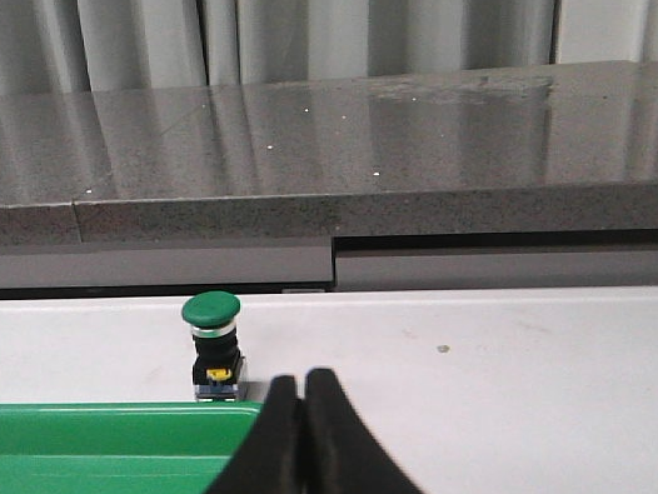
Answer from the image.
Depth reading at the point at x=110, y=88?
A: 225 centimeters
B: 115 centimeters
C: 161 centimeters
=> B
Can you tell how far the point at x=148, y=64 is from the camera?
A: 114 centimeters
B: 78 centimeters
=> A
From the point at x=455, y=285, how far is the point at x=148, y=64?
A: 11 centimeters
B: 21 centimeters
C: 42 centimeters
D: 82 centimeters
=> D
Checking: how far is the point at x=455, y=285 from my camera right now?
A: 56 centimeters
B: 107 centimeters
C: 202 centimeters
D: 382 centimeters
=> A
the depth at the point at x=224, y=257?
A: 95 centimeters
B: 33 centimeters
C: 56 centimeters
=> C
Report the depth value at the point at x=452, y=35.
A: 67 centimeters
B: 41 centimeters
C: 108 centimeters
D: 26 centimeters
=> C
